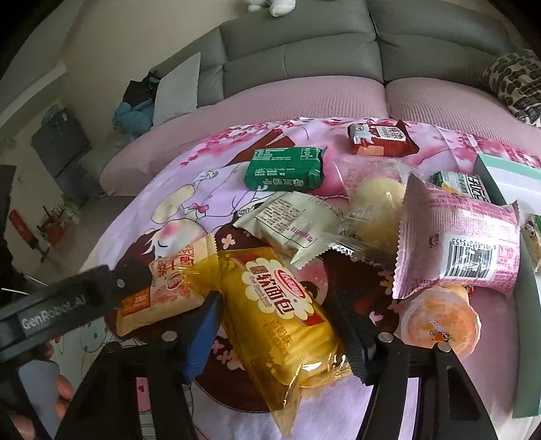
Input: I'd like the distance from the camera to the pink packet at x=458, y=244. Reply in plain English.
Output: Approximately 69mm.
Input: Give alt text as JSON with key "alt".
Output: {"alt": "A gripper holding a yellow-orange packet above a table of assorted wrapped items, with a sofa behind"}
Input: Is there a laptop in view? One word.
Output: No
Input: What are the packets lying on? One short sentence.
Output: They are on a table with a colourful patterned cover.
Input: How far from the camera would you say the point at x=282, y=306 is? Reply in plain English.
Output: Estimated at 88mm.
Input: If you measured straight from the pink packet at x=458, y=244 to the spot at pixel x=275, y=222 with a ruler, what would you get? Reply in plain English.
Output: Best guess: 127mm.
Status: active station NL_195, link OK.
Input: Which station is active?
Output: Station NL_195
